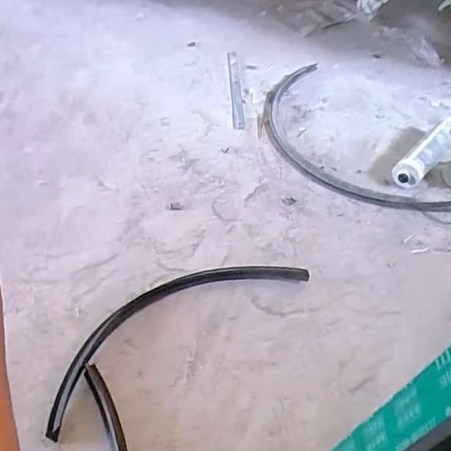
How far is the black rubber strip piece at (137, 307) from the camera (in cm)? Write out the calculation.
Edges: (45, 435), (306, 269)
True size ≈ 40.0 cm
Size in the image = √((306 - 45)² + (435 - 269)²) = 309 px
Focal length ≈ 530 px
Distance from the camera = focal length · true size / size in the image = 530 · 40.0 / 309 = 68.6 cm
